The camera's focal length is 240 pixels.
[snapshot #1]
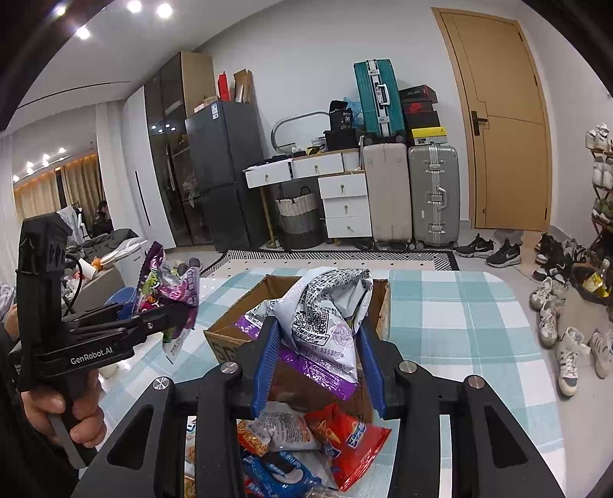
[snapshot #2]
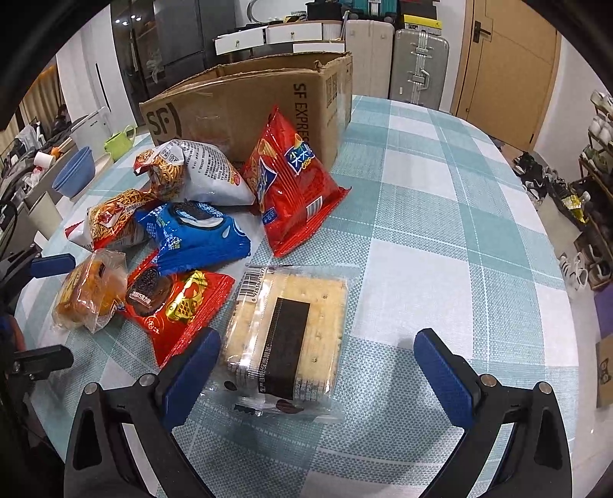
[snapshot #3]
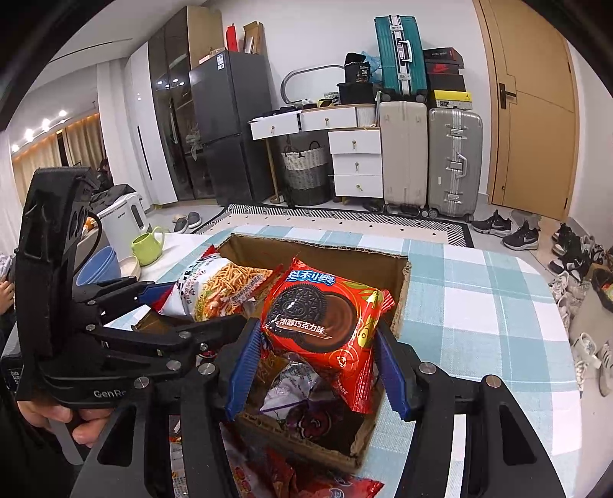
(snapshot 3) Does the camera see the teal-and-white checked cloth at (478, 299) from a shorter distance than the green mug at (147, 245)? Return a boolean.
True

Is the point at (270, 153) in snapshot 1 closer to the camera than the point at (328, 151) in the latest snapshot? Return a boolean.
False

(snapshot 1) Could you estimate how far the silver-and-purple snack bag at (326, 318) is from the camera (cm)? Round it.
12 cm.

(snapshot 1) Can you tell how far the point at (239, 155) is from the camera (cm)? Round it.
211 cm.

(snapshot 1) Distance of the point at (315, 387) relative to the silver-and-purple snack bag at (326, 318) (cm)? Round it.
14 cm.

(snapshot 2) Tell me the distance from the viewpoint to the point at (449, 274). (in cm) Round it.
16 cm.

